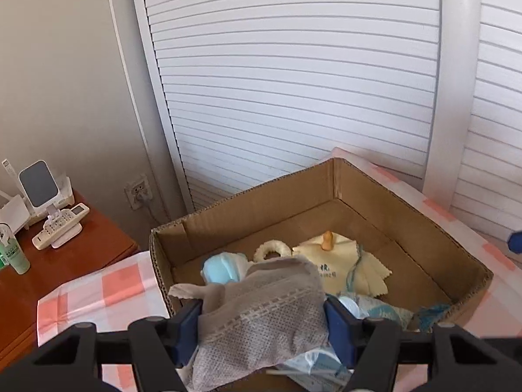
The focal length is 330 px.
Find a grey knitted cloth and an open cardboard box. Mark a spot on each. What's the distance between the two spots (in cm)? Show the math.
Grey knitted cloth: at (265, 313), depth ≈ 13.1 cm
Open cardboard box: at (357, 190), depth ≈ 39.4 cm
Offset across the image ≈ 13.9 cm
Depth offset = 39.4 - 13.1 = 26.3 cm
Total distance = √(offset across the image² + depth offset²) = √(13.9² + 26.3²) = 29.7 cm
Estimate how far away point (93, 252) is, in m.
0.518
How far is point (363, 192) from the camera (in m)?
0.384
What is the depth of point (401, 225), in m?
0.336
